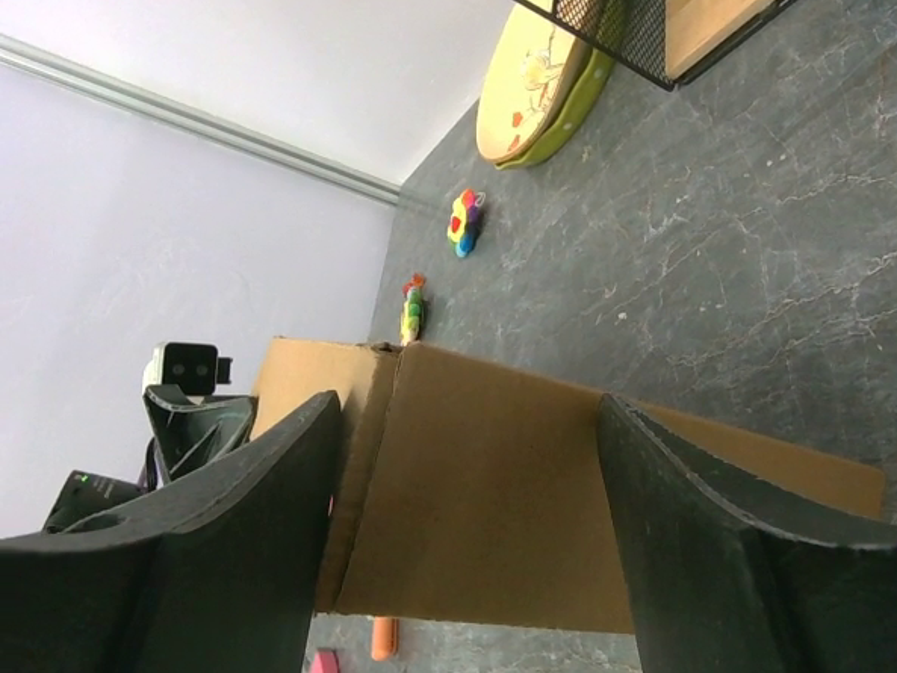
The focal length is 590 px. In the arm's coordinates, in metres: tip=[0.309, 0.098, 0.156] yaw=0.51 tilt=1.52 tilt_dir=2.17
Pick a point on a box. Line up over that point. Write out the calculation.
Box: pixel (472, 517)
Where the gripper would land: (473, 406)
Gap right in the picture: about 0.000 m
Gap up in the picture: about -0.029 m
Picture right, in the arm's axes = (cos(yaw), sin(yaw)) = (cos(0.51), sin(0.51)) = (0.873, 0.488)
Picture up, in the arm's axes = (-sin(yaw), cos(yaw)) = (-0.488, 0.873)
Move = gap right * picture right + gap up * picture up = 0.000 * (0.873, 0.488) + (-0.029) * (-0.488, 0.873) = (0.014, -0.025) m
Target = tip + move = (0.309, 0.098) + (0.014, -0.025) = (0.323, 0.073) m
Length of the move = sqrt(0.014^2 + (-0.025)^2) = 0.029 m
Lined up already (within 0.02 m)? 0.029 >= 0.02, so no
